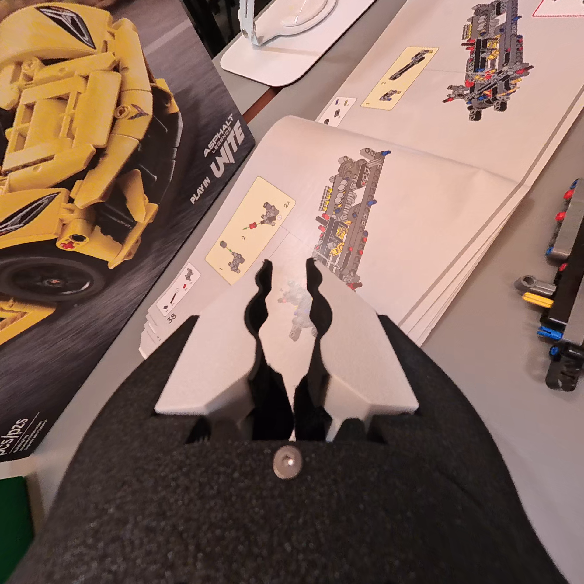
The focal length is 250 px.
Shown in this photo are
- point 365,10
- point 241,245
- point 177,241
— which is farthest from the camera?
point 365,10

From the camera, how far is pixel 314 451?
5.2 centimetres

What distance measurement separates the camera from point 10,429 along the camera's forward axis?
0.205 m

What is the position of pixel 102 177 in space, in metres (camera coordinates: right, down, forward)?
(-0.140, -0.085, 0.181)

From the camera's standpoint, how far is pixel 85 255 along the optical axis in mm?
194

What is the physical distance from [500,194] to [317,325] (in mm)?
151

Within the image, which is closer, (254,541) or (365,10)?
(254,541)

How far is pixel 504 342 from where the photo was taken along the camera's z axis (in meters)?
0.142

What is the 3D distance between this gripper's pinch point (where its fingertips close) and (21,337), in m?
0.211

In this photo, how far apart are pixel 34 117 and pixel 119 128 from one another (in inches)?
1.76

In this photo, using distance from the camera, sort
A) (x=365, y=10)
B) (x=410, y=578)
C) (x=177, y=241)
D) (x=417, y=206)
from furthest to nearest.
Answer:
(x=365, y=10), (x=177, y=241), (x=417, y=206), (x=410, y=578)

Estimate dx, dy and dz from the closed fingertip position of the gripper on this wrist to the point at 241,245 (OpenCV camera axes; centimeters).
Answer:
(-4.6, -2.8, 6.9)

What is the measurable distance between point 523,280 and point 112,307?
0.312m

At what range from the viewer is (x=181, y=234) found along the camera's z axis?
250mm

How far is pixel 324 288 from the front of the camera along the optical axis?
11.2 cm

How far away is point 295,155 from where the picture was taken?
20.9 centimetres

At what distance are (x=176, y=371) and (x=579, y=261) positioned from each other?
20.6cm

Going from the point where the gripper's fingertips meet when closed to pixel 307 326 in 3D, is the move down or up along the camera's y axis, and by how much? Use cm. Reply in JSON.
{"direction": "down", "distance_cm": 4.0}

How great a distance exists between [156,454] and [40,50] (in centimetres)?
21.9

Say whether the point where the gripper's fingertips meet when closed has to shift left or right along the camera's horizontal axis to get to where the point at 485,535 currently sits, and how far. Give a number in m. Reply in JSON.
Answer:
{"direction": "right", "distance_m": 0.032}

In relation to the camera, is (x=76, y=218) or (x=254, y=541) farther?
(x=76, y=218)

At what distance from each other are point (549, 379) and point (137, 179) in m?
0.298

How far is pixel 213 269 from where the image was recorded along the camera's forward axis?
8.99 inches

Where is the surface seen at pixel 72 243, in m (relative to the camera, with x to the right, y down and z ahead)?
(-0.165, -0.036, 0.184)

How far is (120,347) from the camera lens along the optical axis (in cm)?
24.0

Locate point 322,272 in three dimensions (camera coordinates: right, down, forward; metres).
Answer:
(0.015, -0.010, 0.122)

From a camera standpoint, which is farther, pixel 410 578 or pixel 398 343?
pixel 398 343
